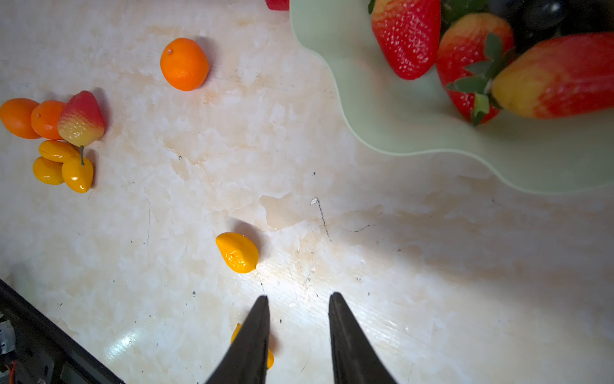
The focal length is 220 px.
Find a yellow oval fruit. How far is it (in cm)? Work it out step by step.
Pixel: (237, 253)
Endpoints: (229, 232), (249, 272)
Size in the image = sqrt((249 - 229)**2 + (272 - 232)**2) = 45 px
Actual size ~ 3.5 cm
Depth = focal length * actual size / size in the image = 220 * 3.5 / 45 = 17.1 cm
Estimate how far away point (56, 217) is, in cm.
26.8
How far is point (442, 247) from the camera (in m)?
0.15
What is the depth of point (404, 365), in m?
0.15
